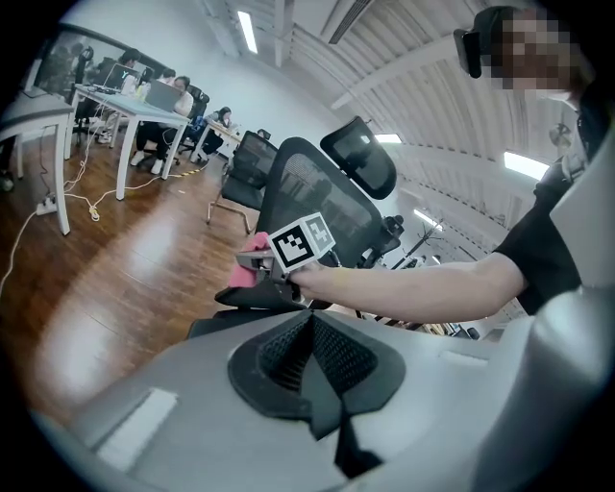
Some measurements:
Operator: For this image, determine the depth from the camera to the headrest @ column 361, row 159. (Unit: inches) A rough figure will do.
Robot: 17
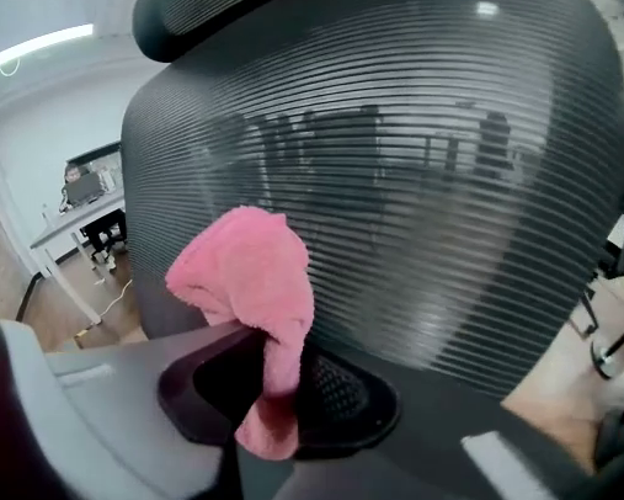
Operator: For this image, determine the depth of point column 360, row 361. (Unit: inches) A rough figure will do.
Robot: 3
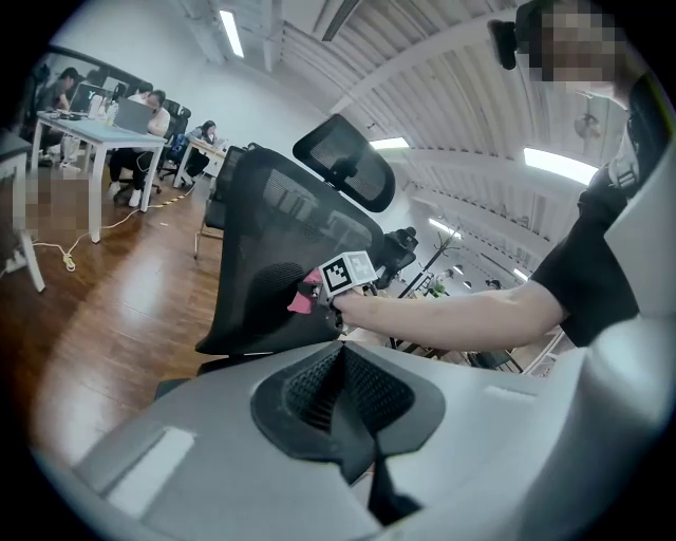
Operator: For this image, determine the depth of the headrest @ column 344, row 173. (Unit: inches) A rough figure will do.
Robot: 16
